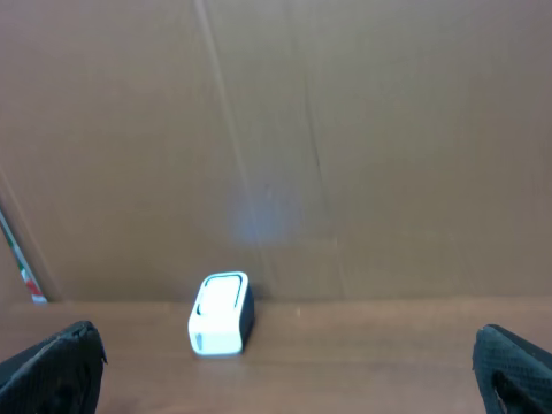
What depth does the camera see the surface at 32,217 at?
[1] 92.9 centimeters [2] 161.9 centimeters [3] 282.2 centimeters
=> 1
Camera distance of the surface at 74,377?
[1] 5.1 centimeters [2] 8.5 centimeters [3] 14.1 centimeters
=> 2
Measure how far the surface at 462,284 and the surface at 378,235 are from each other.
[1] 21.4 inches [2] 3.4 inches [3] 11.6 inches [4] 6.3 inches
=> 4
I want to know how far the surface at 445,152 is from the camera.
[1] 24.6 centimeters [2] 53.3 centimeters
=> 2
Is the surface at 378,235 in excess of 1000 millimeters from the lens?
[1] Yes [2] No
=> 2
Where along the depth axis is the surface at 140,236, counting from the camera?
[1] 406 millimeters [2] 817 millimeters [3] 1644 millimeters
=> 2
